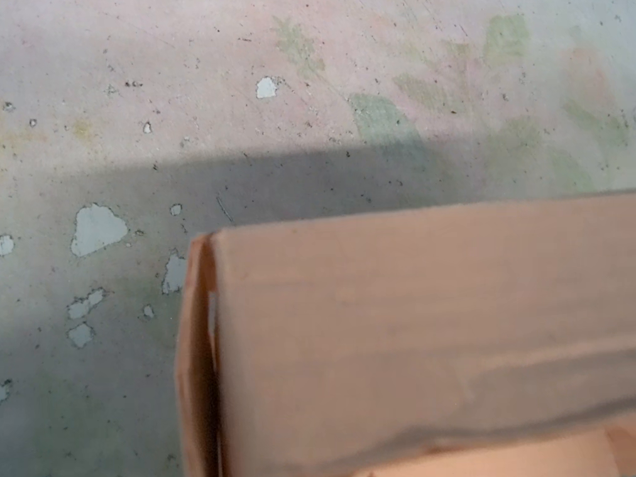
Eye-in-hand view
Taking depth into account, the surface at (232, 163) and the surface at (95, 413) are 108mm apart.
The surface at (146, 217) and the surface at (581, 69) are 294mm apart.
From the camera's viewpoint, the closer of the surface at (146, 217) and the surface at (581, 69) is the surface at (146, 217).
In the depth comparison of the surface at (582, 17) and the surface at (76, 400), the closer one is the surface at (76, 400).
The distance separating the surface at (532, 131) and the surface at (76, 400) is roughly 271mm.
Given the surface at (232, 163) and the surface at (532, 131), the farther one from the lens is the surface at (532, 131).
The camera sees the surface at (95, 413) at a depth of 134mm.
